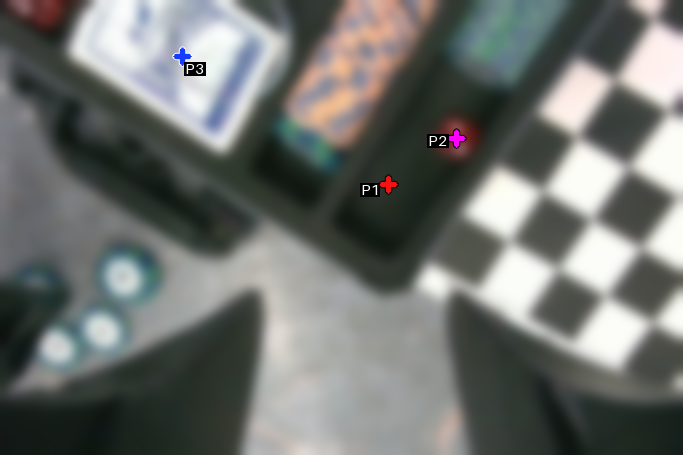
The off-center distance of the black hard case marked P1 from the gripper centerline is 2 centimetres to the right.
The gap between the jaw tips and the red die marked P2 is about 12 centimetres.
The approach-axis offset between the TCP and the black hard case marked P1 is 11 centimetres.
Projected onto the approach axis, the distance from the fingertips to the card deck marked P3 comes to 12 centimetres.
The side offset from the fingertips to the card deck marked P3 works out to 8 centimetres to the left.
